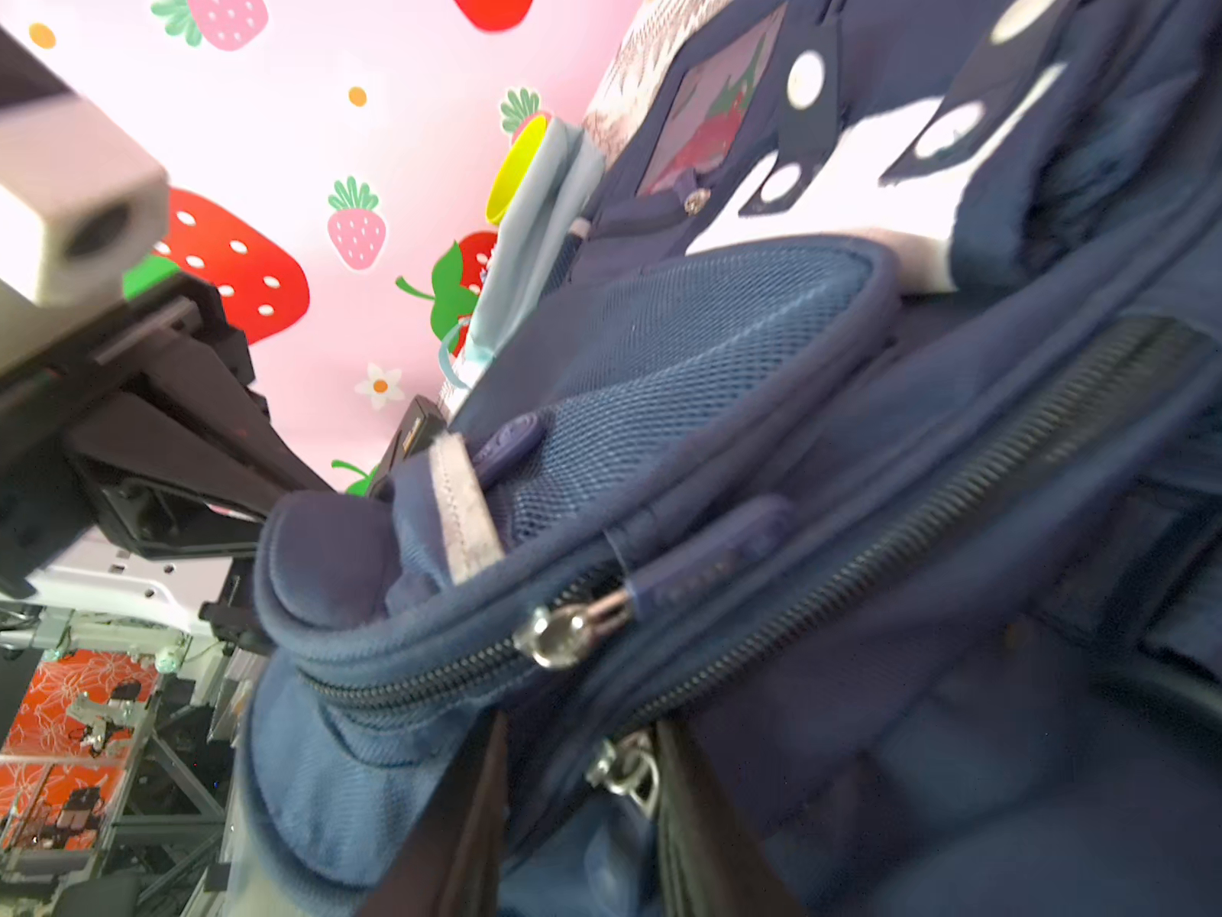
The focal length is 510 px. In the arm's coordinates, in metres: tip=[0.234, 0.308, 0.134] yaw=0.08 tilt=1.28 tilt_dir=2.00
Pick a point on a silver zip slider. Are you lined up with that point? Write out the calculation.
Silver zip slider: pixel (620, 770)
Going straight down, the gripper lands at: (574, 740)
Error right in the picture ~ 0.010 m
Error up in the picture ~ -0.005 m
Picture right, in the arm's axes = (cos(yaw), sin(yaw)) = (cos(0.08), sin(0.08)) = (0.997, 0.080)
Picture up, in the arm's axes = (-sin(yaw), cos(yaw)) = (-0.080, 0.997)
Move = error right * picture right + error up * picture up = 0.010 * (0.997, 0.080) + (-0.005) * (-0.080, 0.997) = (0.010, -0.004) m
Goal = tip + move = (0.234, 0.308) + (0.010, -0.004) = (0.244, 0.304) m
Length of the move = sqrt(0.010**2 + (-0.004)**2) = 0.011 m
Lined up (within 0.02 m)? 0.011 < 0.02, so yes
